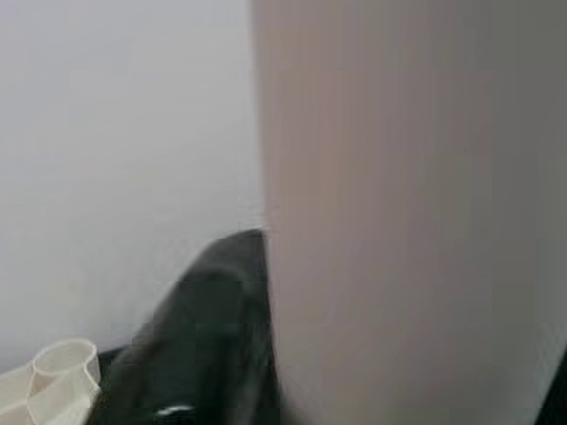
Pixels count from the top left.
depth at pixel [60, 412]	53.1 centimetres
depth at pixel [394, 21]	5.0 centimetres
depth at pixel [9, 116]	46.8 centimetres
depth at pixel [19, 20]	45.0 centimetres
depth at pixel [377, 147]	5.6 centimetres
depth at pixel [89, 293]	52.9 centimetres
